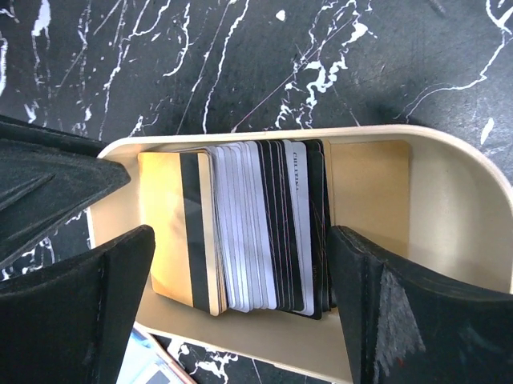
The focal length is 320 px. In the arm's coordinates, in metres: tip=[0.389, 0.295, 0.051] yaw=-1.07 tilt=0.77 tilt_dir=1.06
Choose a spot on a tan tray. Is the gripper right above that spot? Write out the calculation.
Tan tray: pixel (458, 228)
Spot straight below the gripper: (245, 226)
Error right in the image ≈ 0.091 m
Error up in the image ≈ 0.006 m
Image right, in the arm's axes = (cos(yaw), sin(yaw)) = (cos(-1.07), sin(-1.07)) = (0.480, -0.877)
Image up, in the arm's axes = (-sin(yaw), cos(yaw)) = (0.877, 0.480)
Move = error right · image right + error up · image up = 0.091 · (0.480, -0.877) + 0.006 · (0.877, 0.480) = (0.049, -0.077) m
Target = tip + move = (0.389, 0.295) + (0.049, -0.077) = (0.438, 0.218) m
Distance to move = √(0.049² + (-0.077)²) = 0.091 m
Lined up (within 0.02 m)? 0.091 ≥ 0.02, so no
